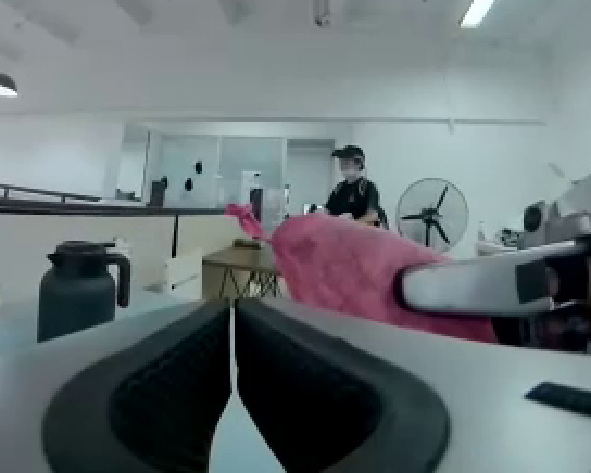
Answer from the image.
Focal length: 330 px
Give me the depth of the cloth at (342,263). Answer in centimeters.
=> ~19.5 cm
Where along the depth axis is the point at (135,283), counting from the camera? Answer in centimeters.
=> ~124.7 cm
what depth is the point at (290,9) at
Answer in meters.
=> ~3.477 m
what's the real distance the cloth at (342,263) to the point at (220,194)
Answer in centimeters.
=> ~531.1 cm
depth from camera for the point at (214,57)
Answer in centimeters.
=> ~381.1 cm
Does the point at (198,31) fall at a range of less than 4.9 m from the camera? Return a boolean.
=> true
